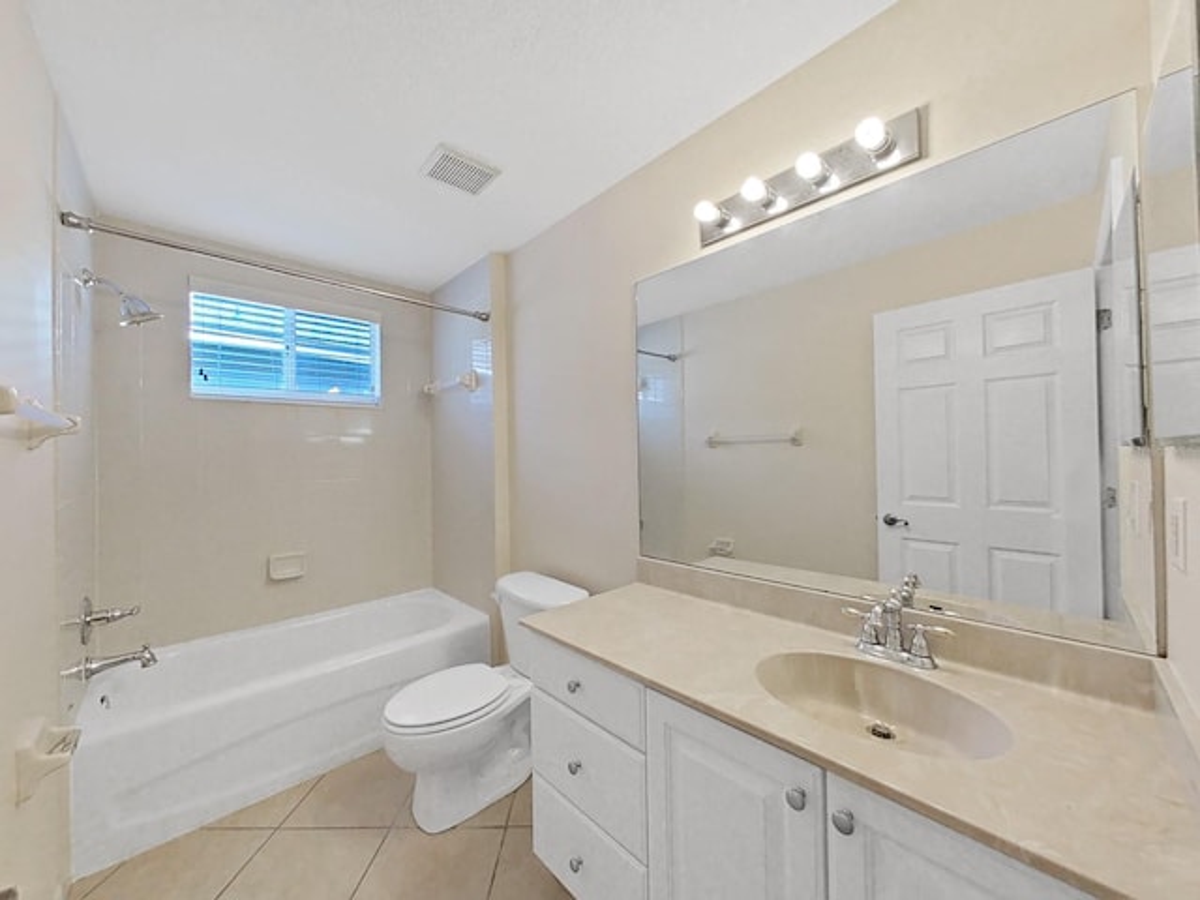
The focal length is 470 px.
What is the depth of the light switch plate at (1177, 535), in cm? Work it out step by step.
Edge pixels: (1178, 498), (1178, 570)
Actual span ≈ 11.2 cm
Apparent span = 570 - 498 = 72 px
Depth = focal length · actual span / apparent span = 470 · 11.2 / 72 = 73.1 cm
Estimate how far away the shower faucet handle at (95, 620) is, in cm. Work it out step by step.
Edge pixels: (79, 642), (139, 606)
Actual span ≈ 24.8 cm
Apparent span = √((139 - 79)² + (642 - 606)²) = 70 px
Depth = focal length · actual span / apparent span = 470 · 24.8 / 70 = 166.5 cm
